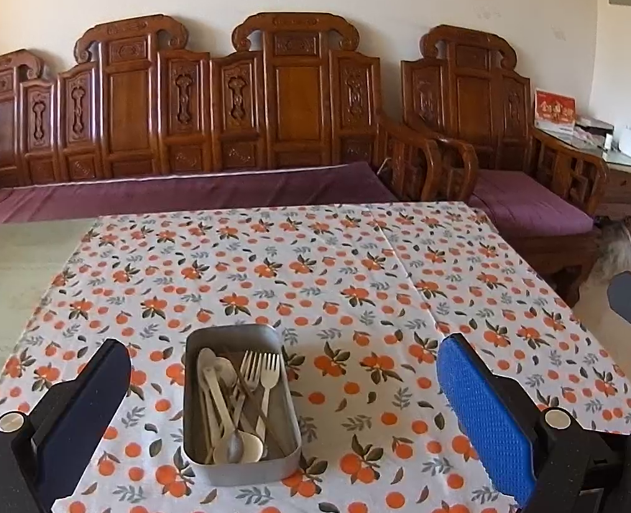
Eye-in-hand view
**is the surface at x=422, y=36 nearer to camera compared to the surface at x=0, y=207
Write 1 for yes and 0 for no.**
0

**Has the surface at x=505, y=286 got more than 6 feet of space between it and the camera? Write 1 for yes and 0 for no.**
0

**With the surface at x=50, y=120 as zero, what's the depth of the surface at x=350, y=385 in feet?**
About -2.7 feet.

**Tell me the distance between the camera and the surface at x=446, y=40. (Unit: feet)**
I'd say 4.7 feet.

